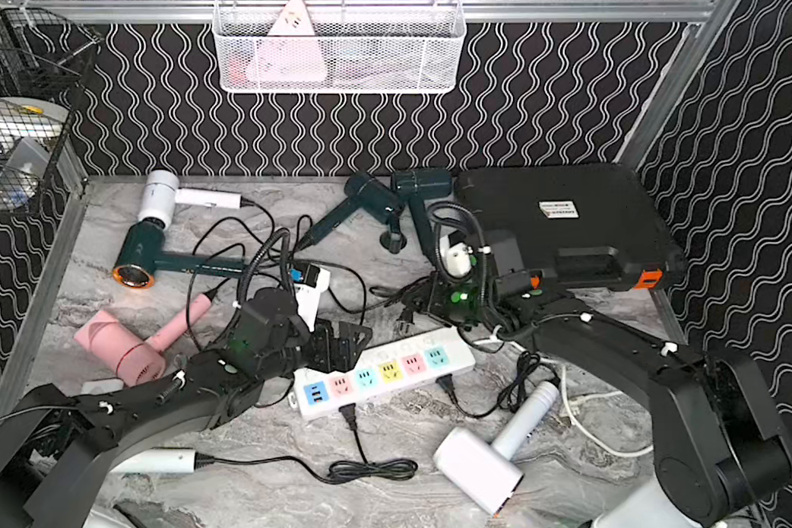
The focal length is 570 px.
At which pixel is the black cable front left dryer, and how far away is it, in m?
(369, 467), 0.836 m
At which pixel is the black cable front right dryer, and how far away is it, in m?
(514, 392), 0.923 m
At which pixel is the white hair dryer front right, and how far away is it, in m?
(481, 469), 0.812 m
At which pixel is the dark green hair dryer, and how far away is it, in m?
(366, 192), 1.138 m
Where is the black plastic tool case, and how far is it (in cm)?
(597, 217), 107.5 cm
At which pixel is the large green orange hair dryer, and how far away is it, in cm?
(142, 252), 105.3 cm
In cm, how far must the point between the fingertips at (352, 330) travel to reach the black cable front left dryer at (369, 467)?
20.1
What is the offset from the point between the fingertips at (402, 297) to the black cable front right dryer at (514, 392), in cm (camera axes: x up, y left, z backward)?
-15.5, -18.4, -0.5
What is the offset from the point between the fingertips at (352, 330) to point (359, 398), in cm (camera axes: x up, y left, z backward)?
-11.5, -1.4, -4.5
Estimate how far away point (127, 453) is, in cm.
50.8
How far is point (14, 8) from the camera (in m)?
0.928
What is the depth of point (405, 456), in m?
0.871
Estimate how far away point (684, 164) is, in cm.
103.7
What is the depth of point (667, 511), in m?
0.533
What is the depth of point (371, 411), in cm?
91.4
